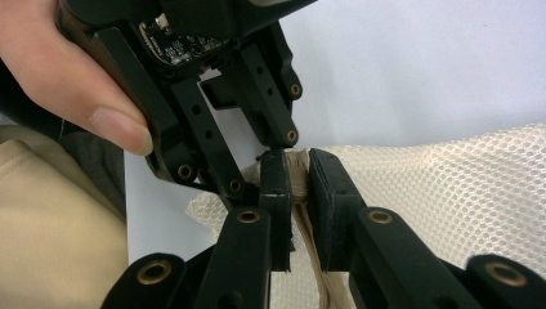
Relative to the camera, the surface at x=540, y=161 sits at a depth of 0.132 m.
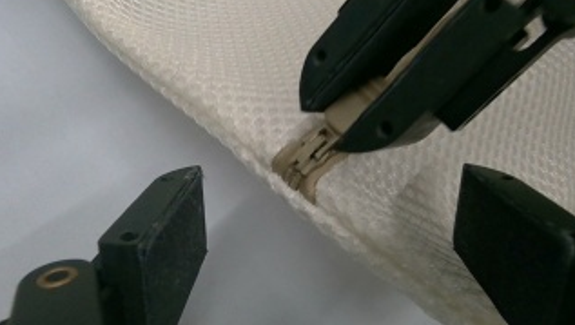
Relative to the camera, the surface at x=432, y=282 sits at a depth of 0.089 m.
